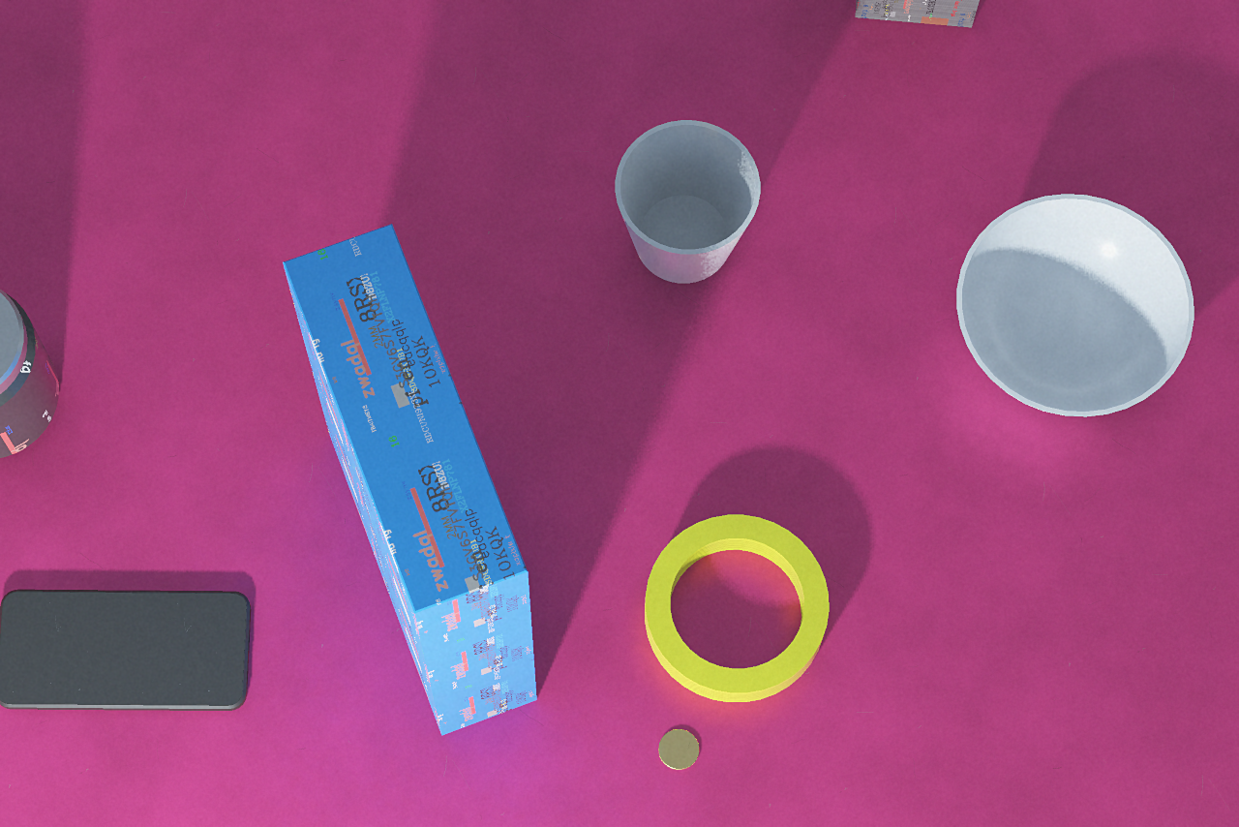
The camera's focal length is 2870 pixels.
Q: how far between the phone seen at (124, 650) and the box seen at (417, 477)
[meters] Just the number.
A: 0.32
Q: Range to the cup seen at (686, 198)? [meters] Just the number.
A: 1.72
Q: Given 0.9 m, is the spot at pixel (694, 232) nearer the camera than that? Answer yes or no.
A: no
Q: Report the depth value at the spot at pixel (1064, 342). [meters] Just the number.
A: 1.69
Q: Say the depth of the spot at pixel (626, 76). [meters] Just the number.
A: 1.75
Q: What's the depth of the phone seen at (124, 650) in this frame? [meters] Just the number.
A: 1.62
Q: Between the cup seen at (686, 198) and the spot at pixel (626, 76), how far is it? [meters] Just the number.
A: 0.09
